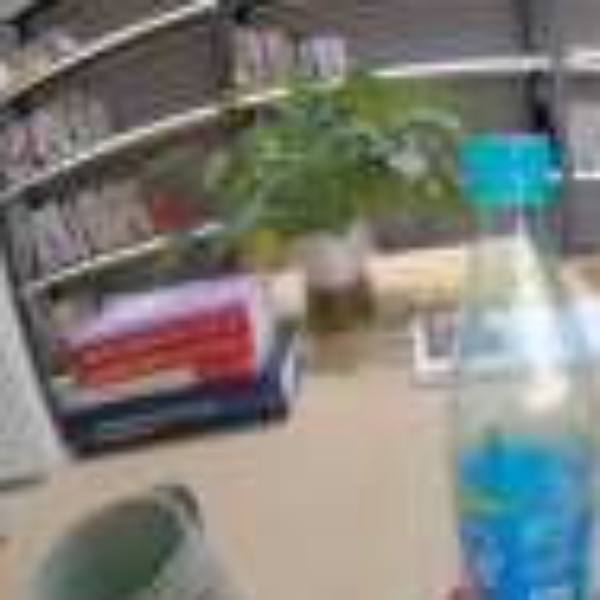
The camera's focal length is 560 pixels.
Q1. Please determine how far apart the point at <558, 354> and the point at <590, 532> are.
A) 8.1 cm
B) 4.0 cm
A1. A

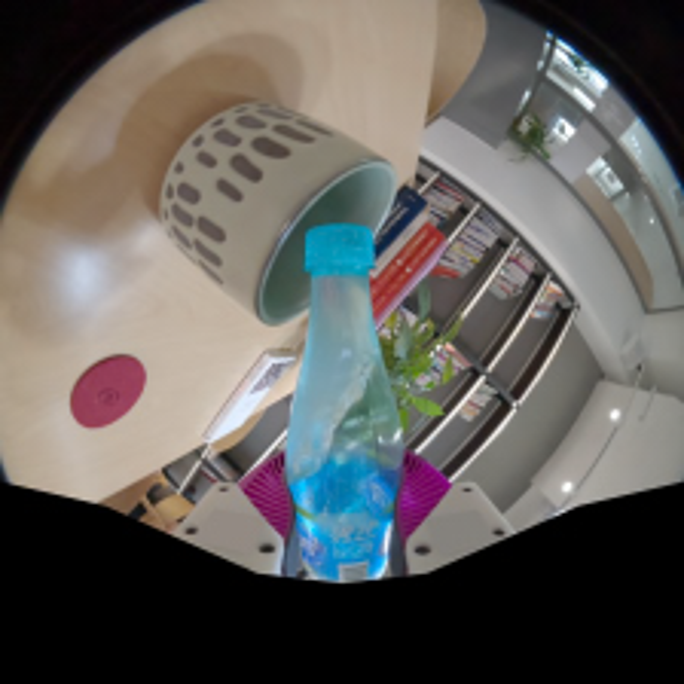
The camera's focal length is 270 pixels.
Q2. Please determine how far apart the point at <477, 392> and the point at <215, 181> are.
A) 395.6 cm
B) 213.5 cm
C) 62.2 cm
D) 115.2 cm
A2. B

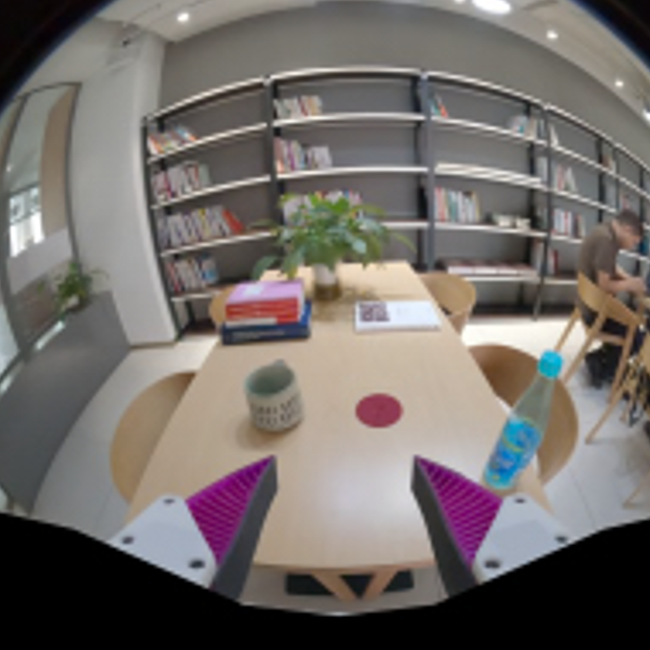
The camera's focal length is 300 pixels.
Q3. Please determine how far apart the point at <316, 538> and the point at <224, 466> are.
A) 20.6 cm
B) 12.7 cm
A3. A

